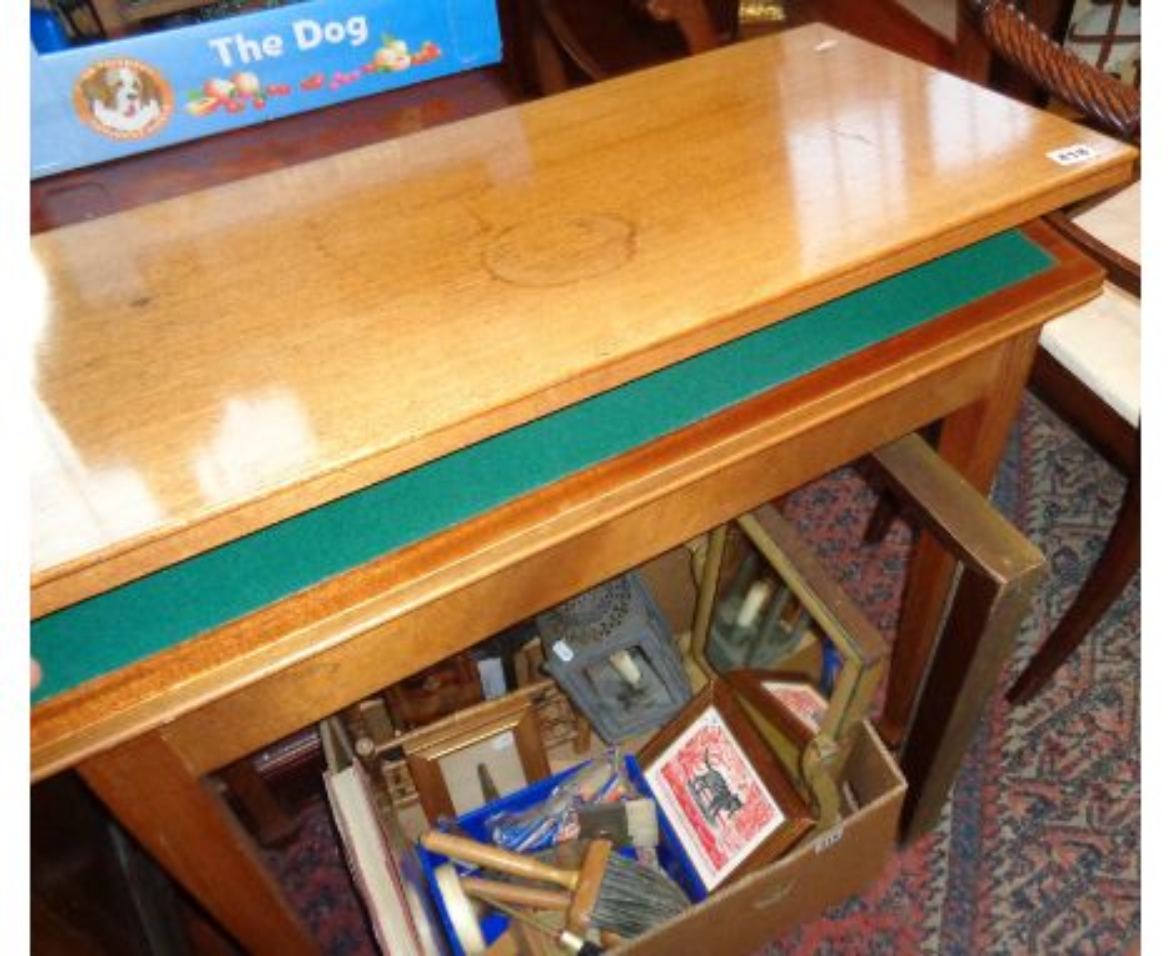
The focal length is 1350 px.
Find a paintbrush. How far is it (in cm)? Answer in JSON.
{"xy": [586, 884], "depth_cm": 122.2}
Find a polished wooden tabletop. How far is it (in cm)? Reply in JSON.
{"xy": [489, 281], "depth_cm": 102.1}
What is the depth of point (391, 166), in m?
1.177
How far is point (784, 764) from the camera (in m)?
1.326
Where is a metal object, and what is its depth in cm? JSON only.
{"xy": [616, 659], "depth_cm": 145.5}
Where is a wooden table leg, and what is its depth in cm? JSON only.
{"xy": [934, 559], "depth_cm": 130.3}
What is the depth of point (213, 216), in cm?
113.7
